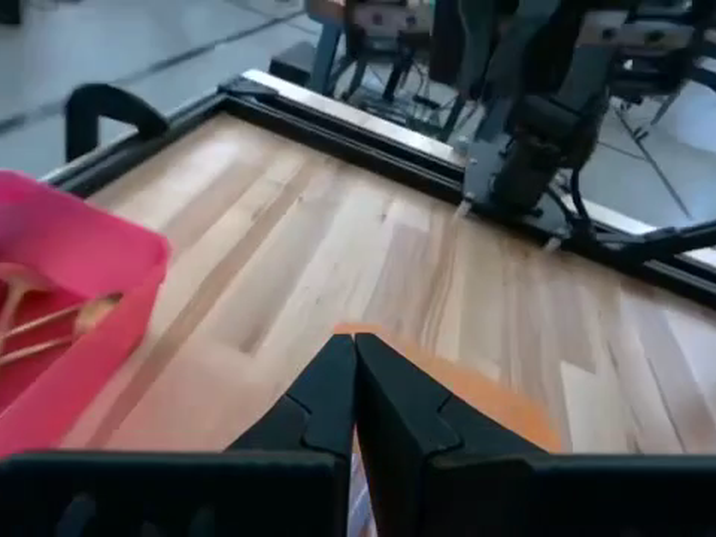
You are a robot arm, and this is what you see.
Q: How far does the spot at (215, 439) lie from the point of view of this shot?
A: The spot at (215, 439) has a depth from the camera of 10.1 inches.
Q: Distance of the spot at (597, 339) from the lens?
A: The camera is separated from the spot at (597, 339) by 18.0 inches.
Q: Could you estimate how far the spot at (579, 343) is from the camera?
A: From where the picture was taken, the spot at (579, 343) is about 17.4 inches away.
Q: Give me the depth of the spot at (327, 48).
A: Measured from the camera, the spot at (327, 48) is 62.1 inches away.
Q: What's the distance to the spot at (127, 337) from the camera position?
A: The distance from the camera to the spot at (127, 337) is 10.0 inches.
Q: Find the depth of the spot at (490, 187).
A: From where the picture was taken, the spot at (490, 187) is about 22.9 inches away.
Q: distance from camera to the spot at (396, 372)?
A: The camera sees the spot at (396, 372) at a depth of 3.3 inches.
